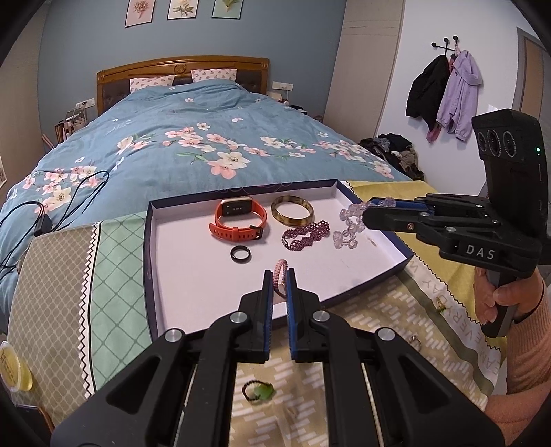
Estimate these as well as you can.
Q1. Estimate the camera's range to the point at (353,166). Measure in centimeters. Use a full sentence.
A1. The depth of the point at (353,166) is 72.6 cm.

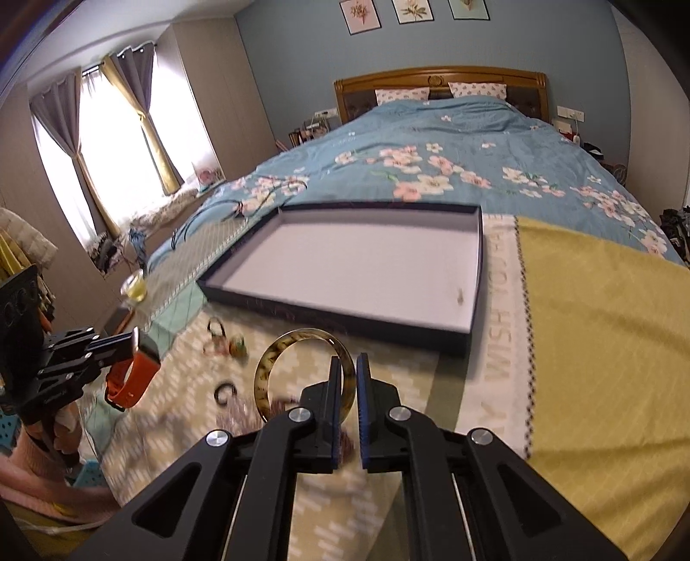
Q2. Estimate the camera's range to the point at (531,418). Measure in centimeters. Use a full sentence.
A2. The depth of the point at (531,418) is 12.8 cm.

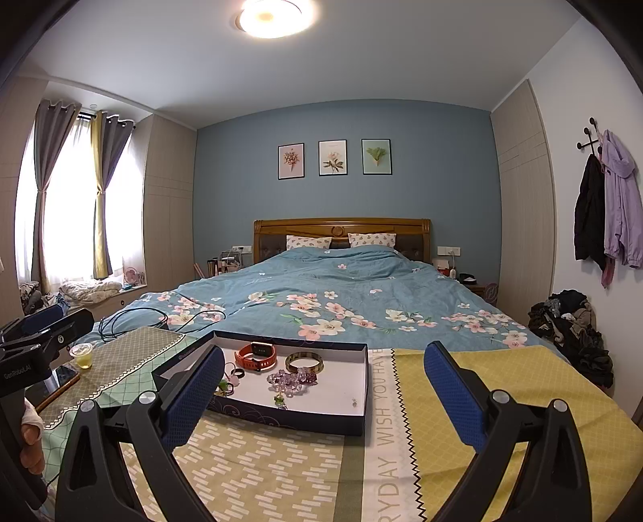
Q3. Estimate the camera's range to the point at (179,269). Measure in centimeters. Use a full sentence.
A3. The depth of the point at (179,269) is 261.5 cm.

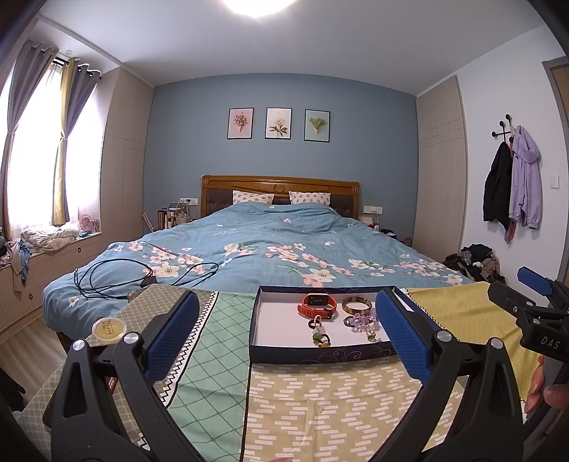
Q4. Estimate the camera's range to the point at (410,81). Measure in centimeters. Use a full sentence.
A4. The depth of the point at (410,81) is 192.7 cm.

